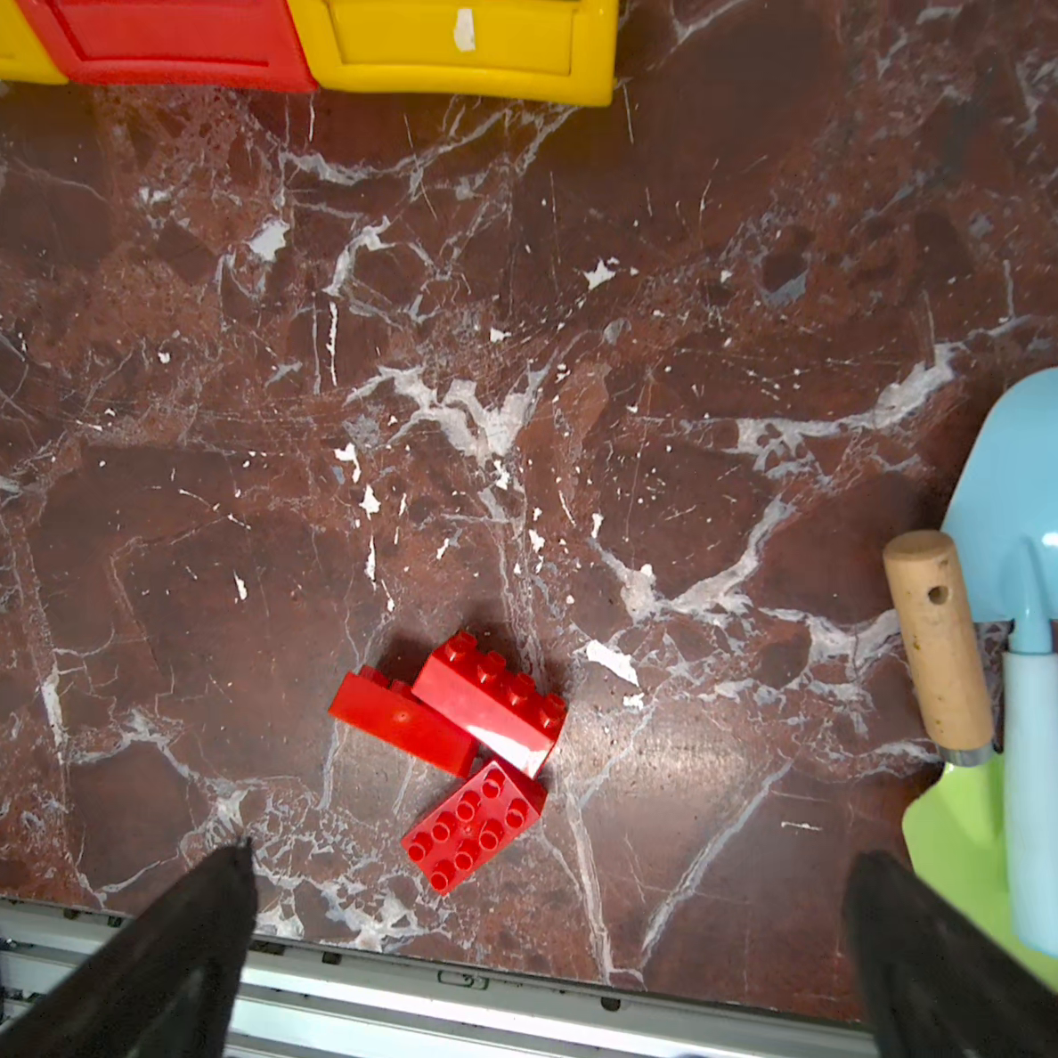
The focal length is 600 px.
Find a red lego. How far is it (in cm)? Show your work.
Pixel: (465, 682)
Endpoints: (430, 656), (554, 745)
Size in the image = sqrt((554 - 430)^2 + (745 - 656)^2) = 153 px
True size: about 6.2 cm
Distance = focal length * true size / size in the image = 600 * 6.2 / 153 = 24.3 cm
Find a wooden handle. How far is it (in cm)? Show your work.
Pixel: (922, 564)
Endpoints: (914, 532), (967, 752)
Size in the image = sqrt((967 - 914)^2 + (752 - 532)^2) = 226 px
True size: about 8.3 cm
Distance = focal length * true size / size in the image = 600 * 8.3 / 226 = 22.0 cm
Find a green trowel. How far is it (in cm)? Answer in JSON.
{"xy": [951, 824], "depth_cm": 24.3}
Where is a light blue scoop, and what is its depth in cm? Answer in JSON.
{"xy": [1046, 523], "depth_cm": 22.4}
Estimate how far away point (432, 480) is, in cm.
28.1
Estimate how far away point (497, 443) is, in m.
0.273
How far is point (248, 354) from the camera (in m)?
0.292
